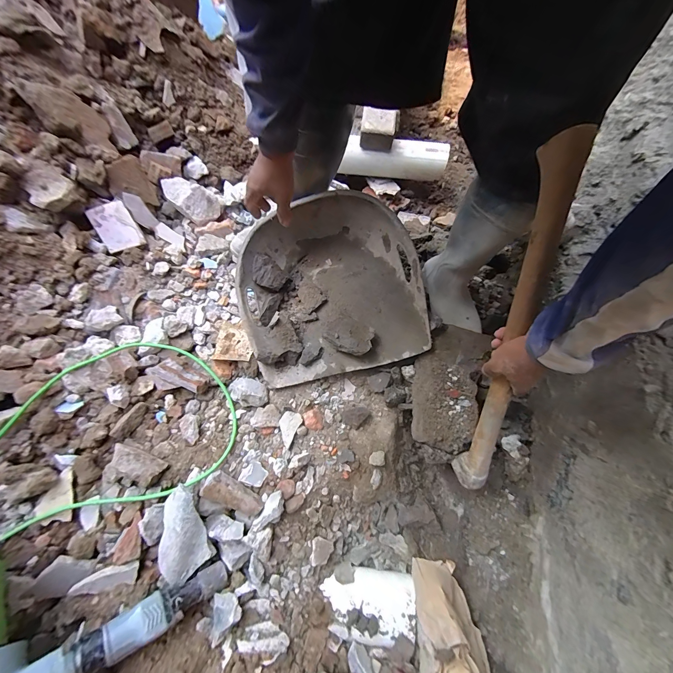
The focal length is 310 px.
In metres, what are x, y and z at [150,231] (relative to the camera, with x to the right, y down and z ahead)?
(-0.516, -0.292, 0.863)

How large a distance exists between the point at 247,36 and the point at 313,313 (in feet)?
1.589

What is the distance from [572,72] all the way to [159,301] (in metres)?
0.843

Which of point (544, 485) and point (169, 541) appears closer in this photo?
point (169, 541)

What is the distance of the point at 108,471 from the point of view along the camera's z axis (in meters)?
0.589

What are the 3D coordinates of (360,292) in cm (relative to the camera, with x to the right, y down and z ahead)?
(5.7, -10.5, 74.2)

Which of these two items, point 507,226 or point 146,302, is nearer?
point 507,226

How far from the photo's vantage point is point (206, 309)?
0.770 m

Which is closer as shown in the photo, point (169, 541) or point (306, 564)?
point (169, 541)

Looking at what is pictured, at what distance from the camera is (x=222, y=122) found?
3.305 ft

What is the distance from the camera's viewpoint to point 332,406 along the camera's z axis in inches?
26.20

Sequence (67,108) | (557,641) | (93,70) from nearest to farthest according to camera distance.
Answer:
(557,641), (67,108), (93,70)

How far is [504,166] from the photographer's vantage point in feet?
1.598

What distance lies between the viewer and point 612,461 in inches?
18.66

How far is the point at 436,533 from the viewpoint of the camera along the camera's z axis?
648 millimetres

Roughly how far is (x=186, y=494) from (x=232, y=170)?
0.917 meters

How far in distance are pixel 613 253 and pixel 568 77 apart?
0.235 m

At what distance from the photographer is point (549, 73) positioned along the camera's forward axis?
14.50 inches

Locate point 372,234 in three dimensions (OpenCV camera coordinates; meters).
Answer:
(0.087, -0.244, 0.748)

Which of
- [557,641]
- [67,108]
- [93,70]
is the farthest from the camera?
[93,70]

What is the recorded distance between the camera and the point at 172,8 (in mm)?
977

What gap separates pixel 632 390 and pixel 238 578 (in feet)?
2.323

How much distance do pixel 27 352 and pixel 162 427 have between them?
309 millimetres
